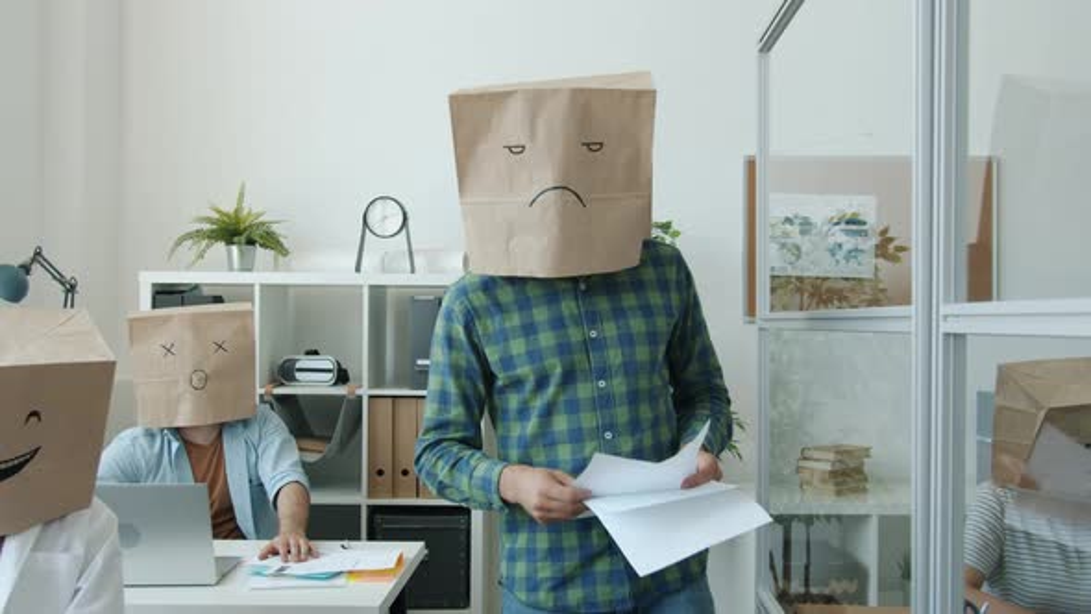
Give me the width of the silver laptop, please. Round it. Answer: 0.3 m
How long is the vr headset from one end to the other? Round it. Answer: 0.2 m
Depth reading at the blue denim shirt located at 243,465? Round it. Answer: 3.2 m
What would the shelf located at 296,278 measure tip to tip? Round it. Answer: 1.0 m
What depth would a depth sensor at the camera report for the silver laptop? Round it. Answer: 2.7 m
